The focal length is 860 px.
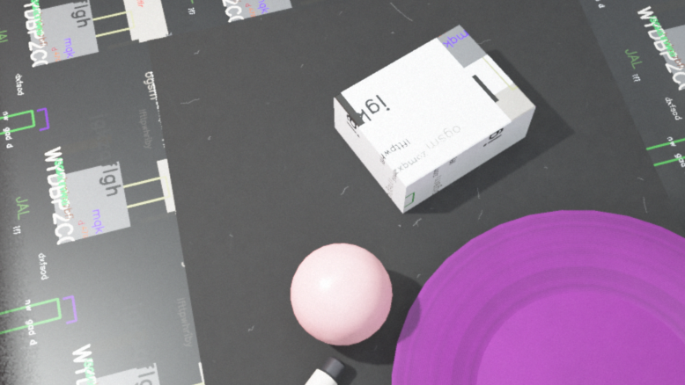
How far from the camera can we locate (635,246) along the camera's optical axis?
0.602 meters

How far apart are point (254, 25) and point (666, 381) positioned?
1.349 feet

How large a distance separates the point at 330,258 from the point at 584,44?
29.9cm

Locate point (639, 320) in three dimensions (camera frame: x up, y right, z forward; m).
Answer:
(-0.087, 0.202, 0.589)

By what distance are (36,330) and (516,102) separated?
0.374 meters

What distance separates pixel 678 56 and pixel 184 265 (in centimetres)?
42.0

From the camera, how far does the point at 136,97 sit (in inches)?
26.77

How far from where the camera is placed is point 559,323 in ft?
1.931

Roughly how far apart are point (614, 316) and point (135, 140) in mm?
374

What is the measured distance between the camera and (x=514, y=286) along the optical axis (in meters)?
0.596

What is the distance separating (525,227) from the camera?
1.989ft

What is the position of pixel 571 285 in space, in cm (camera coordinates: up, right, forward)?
(-6.4, 15.9, 60.0)

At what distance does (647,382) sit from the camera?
57.0 cm

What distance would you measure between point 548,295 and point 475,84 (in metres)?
0.160

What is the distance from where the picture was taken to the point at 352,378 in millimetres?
577

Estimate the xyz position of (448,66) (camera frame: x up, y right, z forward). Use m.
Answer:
(0.093, 0.078, 0.637)

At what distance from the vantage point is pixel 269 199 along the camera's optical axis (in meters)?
0.638

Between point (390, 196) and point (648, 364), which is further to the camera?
point (390, 196)

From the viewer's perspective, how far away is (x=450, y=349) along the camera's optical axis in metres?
0.574
